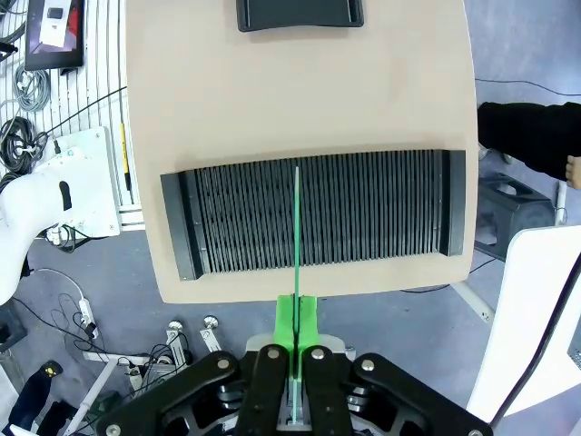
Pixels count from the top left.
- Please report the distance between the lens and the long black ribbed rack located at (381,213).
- Relative to the camera, the long black ribbed rack located at (381,213) sits at a depth of 20.1 in.
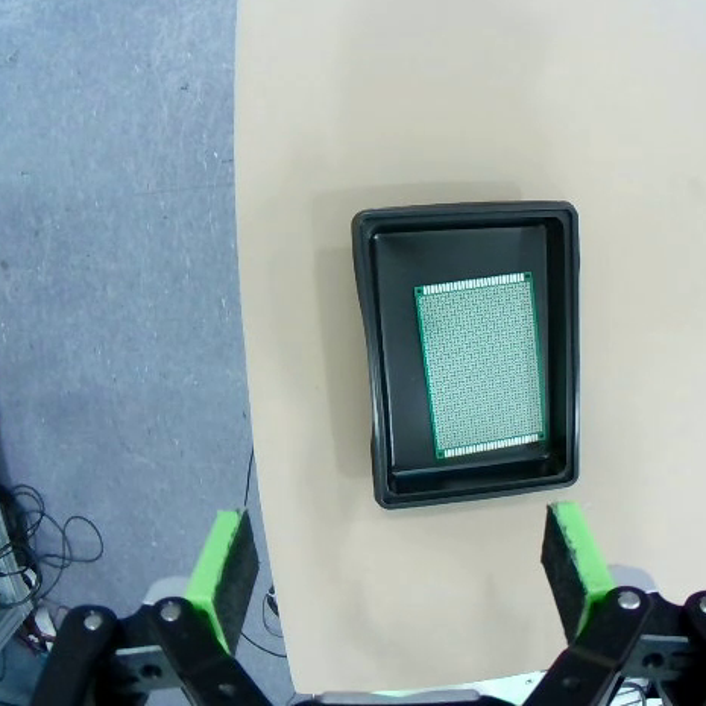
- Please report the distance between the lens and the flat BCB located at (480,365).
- Relative to the camera, the flat BCB located at (480,365) sits at a depth of 14.2 in.
